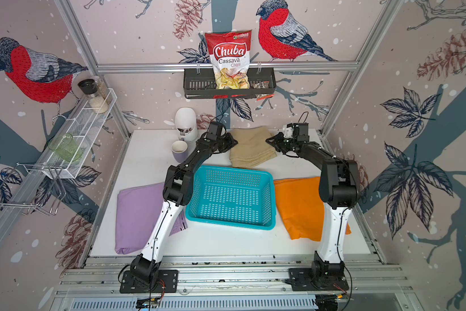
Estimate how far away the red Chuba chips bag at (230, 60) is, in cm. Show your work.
Endpoints: (211, 62), (249, 59)
True size: about 15.9 cm
Size in the image = sqrt((249 - 211)^2 + (62 - 59)^2) = 38 px
Focal length: about 210 px
Depth = focal length * true size / size in the image = 210 * 15.9 / 38 = 87.9 cm
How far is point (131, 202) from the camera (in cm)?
94.5
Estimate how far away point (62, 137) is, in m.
0.72
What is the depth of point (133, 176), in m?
1.06
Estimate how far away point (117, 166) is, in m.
1.15
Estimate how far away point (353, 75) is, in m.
0.97
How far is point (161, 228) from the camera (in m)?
0.69
